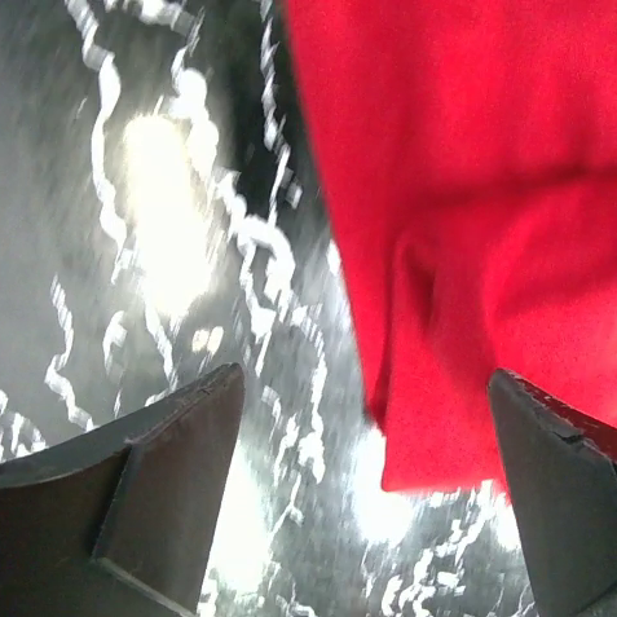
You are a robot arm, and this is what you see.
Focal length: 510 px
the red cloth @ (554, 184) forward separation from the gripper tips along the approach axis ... 6.6 centimetres
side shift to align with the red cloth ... 6.4 centimetres to the right
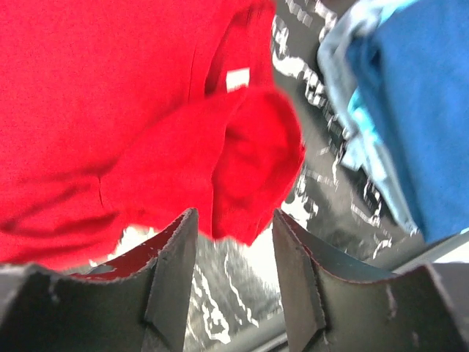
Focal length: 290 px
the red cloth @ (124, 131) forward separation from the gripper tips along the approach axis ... 13.6 centimetres
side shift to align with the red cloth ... 10.8 centimetres to the left
